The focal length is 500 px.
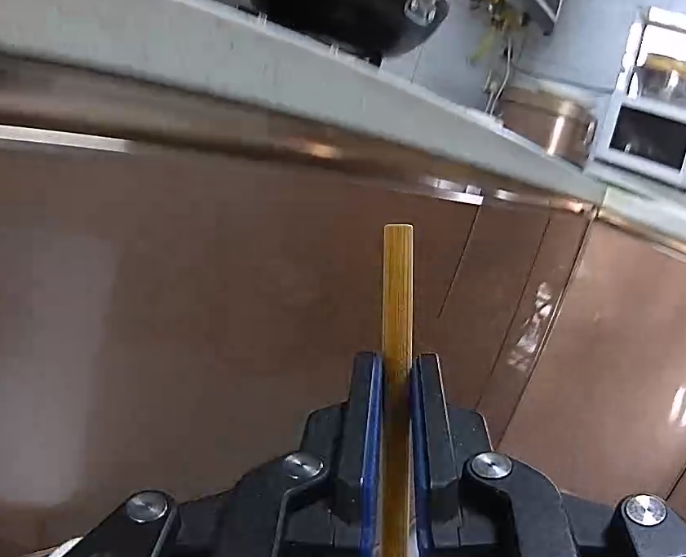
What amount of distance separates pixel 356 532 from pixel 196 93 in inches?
9.16

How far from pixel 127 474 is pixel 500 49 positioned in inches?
61.33

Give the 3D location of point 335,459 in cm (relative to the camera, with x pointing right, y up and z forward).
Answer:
(-0.2, -3.2, 8.4)

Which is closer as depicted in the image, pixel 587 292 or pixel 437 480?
pixel 437 480

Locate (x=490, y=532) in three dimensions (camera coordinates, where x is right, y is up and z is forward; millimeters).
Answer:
(21, -39, 67)

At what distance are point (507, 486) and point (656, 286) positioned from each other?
1.034 meters

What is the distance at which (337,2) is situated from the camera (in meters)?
0.570

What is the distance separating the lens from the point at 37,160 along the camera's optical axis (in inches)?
7.81

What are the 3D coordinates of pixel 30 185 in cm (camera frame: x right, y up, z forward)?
(-14.8, 4.0, 20.1)

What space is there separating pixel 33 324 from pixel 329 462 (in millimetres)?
217

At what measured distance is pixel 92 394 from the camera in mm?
274

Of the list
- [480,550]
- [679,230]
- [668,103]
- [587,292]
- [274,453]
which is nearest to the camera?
[480,550]

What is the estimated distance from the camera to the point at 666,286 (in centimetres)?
88.3

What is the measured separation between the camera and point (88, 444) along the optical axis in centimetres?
28.3

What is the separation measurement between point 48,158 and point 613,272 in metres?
1.038

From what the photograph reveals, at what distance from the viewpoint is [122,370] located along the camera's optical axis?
285mm

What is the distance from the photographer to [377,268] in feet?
1.449

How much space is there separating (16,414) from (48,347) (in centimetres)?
4.8

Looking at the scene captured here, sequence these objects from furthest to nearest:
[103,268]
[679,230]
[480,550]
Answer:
[679,230], [103,268], [480,550]

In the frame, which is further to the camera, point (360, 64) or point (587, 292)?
point (587, 292)

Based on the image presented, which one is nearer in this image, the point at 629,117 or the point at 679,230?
the point at 679,230

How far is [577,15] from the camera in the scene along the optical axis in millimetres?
1385

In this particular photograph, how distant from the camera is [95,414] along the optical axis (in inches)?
11.03
